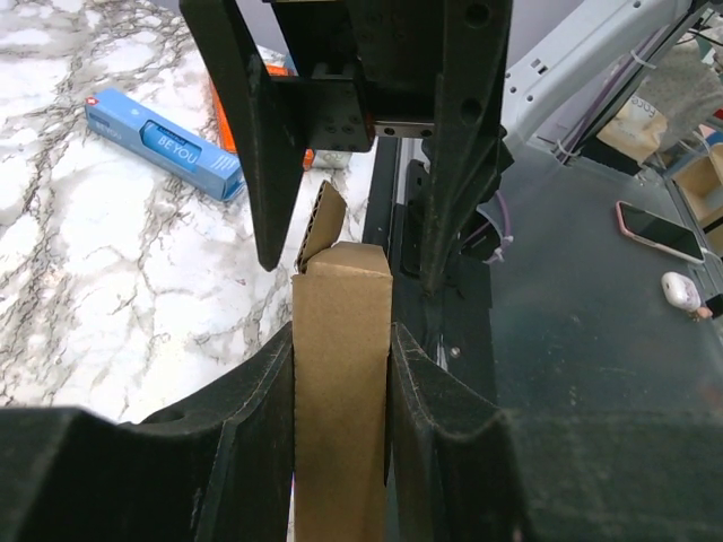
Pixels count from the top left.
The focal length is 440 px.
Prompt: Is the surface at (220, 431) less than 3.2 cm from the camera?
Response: No.

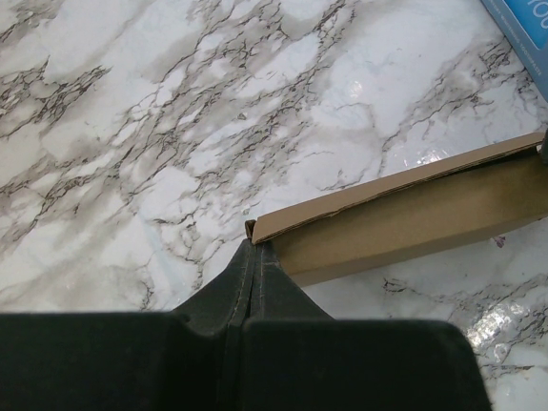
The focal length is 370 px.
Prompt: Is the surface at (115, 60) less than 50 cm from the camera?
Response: Yes.

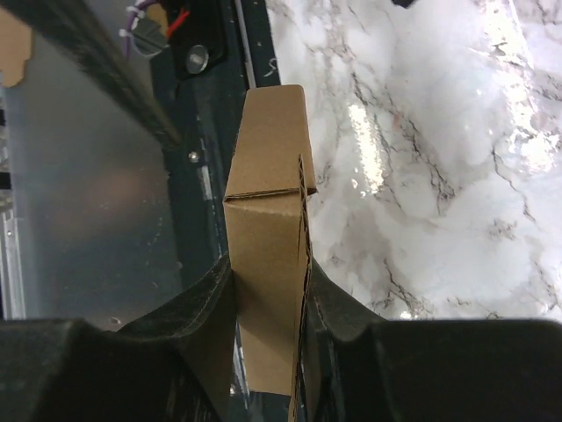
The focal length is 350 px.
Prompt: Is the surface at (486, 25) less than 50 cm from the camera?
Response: Yes.

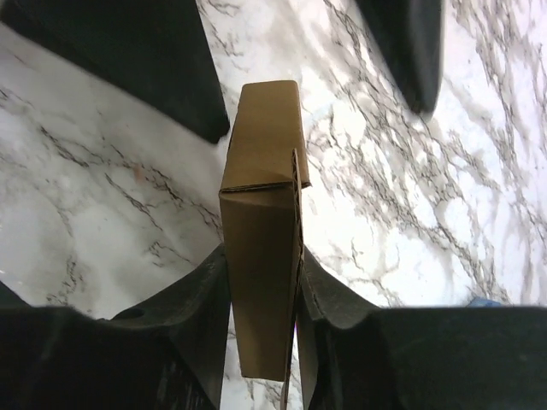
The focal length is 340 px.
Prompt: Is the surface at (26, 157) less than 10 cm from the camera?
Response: No.

